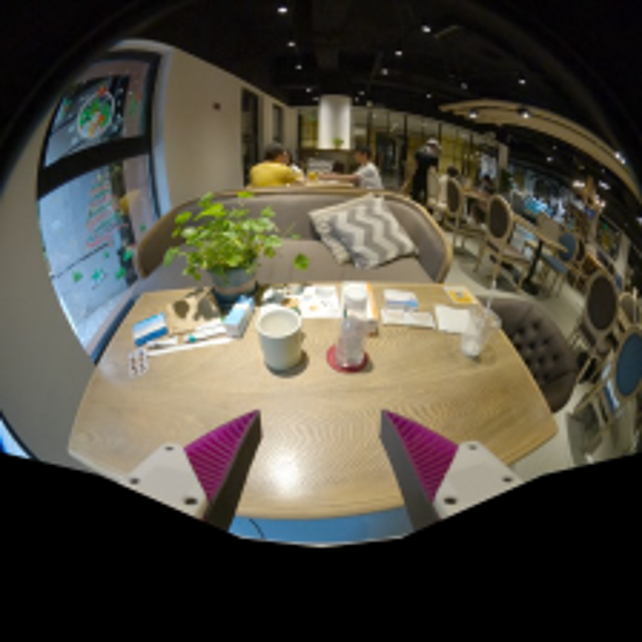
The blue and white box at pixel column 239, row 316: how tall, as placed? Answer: around 4.0 centimeters
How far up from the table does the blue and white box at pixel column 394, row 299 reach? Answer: around 2.1 centimeters
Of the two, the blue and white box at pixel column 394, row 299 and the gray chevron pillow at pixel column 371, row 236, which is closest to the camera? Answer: the blue and white box
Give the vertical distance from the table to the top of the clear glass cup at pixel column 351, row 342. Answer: around 11.6 centimeters
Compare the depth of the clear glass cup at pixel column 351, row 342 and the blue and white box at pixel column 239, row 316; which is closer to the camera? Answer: the clear glass cup
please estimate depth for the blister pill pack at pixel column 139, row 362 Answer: around 48.4 centimeters
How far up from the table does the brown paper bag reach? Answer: around 4.3 centimeters
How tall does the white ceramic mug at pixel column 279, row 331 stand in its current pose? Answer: around 9.6 centimeters
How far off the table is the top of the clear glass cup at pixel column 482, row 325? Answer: around 10.5 centimeters
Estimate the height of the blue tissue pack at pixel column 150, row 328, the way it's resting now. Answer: around 3.0 centimeters
